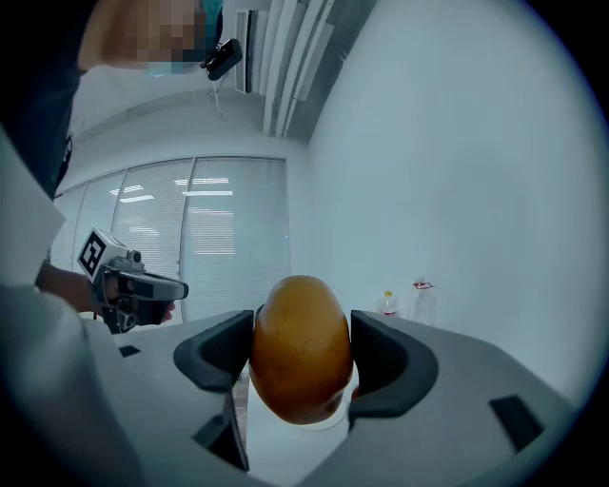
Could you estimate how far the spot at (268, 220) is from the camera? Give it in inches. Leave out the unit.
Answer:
60.0
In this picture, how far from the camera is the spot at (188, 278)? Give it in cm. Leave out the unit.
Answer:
121.3
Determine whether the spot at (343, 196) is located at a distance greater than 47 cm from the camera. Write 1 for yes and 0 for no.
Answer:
1
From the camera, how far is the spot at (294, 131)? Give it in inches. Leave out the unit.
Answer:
71.4
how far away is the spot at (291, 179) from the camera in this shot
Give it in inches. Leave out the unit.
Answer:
65.4
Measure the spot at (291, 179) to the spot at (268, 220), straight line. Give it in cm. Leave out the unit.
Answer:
59.0
